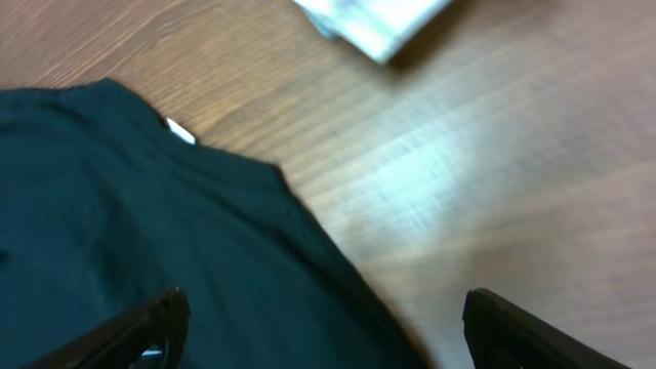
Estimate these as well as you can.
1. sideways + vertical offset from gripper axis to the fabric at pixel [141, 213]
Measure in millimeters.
You'd move 139 millimeters to the left and 53 millimeters down.
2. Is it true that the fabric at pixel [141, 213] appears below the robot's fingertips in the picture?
No.
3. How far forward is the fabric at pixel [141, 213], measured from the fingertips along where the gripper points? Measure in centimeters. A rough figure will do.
Roughly 14 centimeters.
